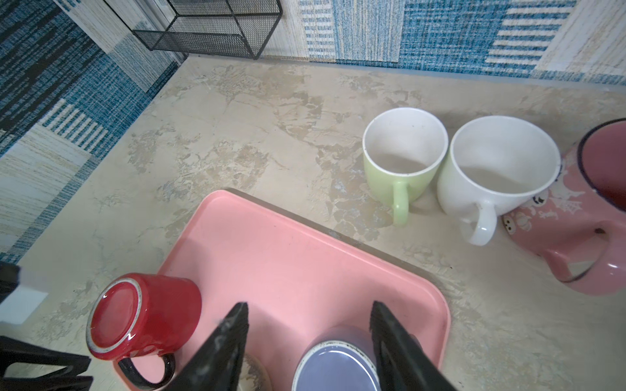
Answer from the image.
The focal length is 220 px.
Q1. To end up at the pink tray near (309,284), should the white mug near (503,160) be nudged left or right?
A1. left

Q2. For the gripper to line itself up with the upended red mug near (144,316), does it need to move left or right?
A2. left

Q3. Does the upended red mug near (144,316) need to move down or up in the image so that it reaches the white mug near (503,160)?
A3. up

Q4. Regarding the picture, is the white mug near (503,160) down or up from the pink tray near (309,284)?
A4. up

Q5. Does a forward move of 0.04 m take the gripper's fingertips past the upended red mug near (144,316)? Answer yes or no.
A5. no

